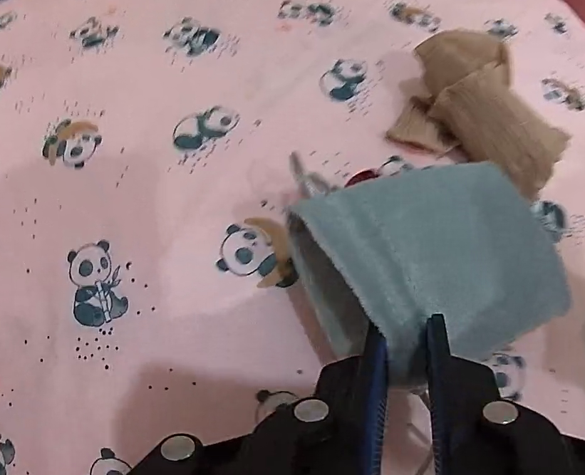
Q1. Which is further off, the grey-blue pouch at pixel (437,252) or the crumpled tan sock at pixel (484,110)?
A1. The crumpled tan sock

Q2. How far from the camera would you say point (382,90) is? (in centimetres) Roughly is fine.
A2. 22 centimeters

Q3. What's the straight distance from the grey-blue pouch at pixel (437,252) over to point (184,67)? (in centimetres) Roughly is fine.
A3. 17 centimeters

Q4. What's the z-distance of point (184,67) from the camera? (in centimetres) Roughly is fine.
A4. 22 centimeters

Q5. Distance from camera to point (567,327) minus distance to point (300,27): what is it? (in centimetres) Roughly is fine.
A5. -8 centimeters

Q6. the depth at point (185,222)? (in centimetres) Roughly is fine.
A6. 18 centimeters

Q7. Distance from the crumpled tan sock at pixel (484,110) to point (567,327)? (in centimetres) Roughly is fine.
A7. 11 centimeters

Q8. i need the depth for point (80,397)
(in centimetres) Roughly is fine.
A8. 14 centimeters

